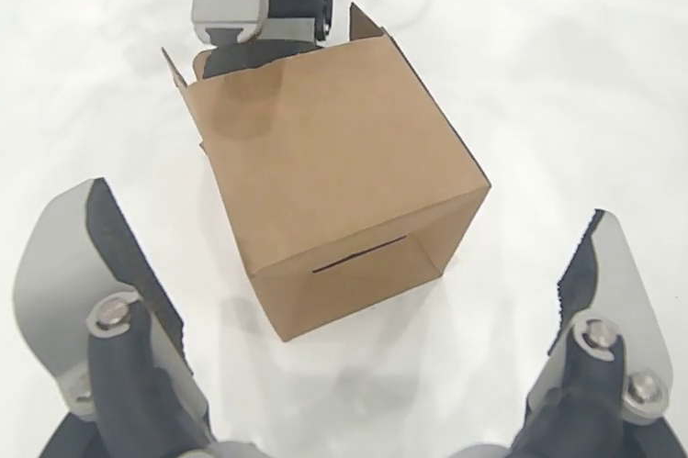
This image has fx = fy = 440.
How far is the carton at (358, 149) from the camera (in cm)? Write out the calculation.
Real size ≈ 8.3 cm
Endpoints: (224, 205), (443, 114)
Size in pixels = √((443 − 224)² + (205 − 114)²) = 237 px
Distance from the camera = focal length × real size ÷ size in pixels = 440 × 8.3 ÷ 237 = 15.4 cm
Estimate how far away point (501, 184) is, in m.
0.240
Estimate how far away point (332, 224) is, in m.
0.136
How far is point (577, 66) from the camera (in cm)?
29.5
